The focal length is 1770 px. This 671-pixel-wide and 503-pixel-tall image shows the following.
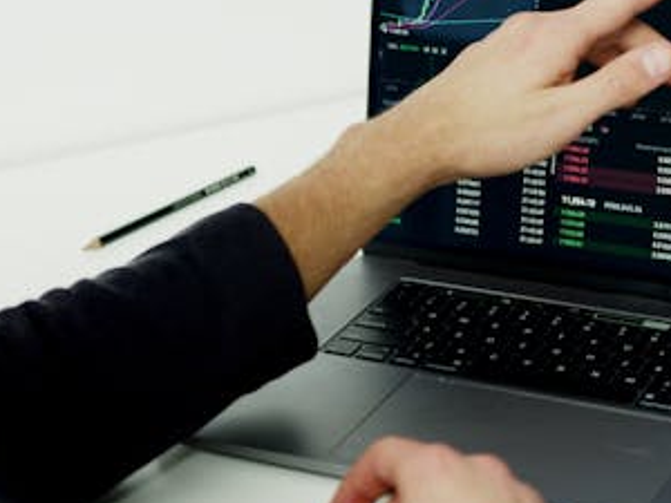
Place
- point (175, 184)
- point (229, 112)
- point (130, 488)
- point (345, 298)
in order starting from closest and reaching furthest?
1. point (130, 488)
2. point (345, 298)
3. point (175, 184)
4. point (229, 112)

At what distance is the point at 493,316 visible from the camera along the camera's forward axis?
1.30m

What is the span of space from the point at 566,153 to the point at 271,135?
0.50m

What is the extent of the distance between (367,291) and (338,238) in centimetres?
18

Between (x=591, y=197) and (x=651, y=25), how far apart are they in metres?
0.14

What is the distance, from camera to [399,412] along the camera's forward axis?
1.15 m

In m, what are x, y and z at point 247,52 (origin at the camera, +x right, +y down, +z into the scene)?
(-0.10, -0.22, 1.93)

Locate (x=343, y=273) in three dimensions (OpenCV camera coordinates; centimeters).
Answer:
(1, 2, 141)

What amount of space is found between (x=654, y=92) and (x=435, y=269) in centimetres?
23

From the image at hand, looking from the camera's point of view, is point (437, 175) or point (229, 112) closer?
point (437, 175)

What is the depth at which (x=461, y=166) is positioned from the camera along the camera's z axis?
4.09ft

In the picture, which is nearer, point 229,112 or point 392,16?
point 392,16

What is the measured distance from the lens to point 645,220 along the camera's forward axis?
1356 millimetres

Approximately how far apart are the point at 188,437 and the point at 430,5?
1.50 ft

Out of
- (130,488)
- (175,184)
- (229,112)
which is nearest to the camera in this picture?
(130,488)

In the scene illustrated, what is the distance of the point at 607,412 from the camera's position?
45.0 inches

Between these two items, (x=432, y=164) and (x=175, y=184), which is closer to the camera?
(x=432, y=164)

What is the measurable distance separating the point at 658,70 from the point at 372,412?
31 cm

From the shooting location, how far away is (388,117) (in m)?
1.27

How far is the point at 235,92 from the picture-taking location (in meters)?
1.94

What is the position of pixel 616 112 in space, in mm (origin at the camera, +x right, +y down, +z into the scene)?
(214, -106, 1348)

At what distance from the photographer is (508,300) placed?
52.4 inches

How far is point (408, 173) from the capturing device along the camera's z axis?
1.24 metres
